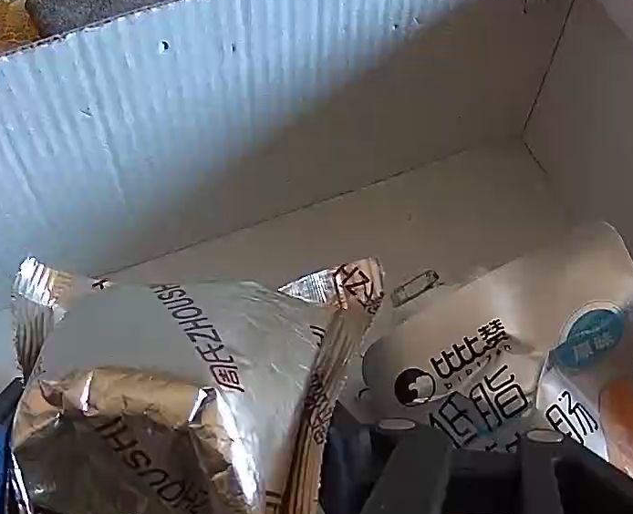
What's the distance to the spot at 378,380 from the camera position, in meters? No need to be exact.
0.16 meters.
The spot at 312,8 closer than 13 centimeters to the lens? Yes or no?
No.
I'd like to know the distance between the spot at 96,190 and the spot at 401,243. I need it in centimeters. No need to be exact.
11 centimeters.
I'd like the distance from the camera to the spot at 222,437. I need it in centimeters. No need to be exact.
11 centimeters.
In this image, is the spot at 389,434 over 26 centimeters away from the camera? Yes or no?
No.
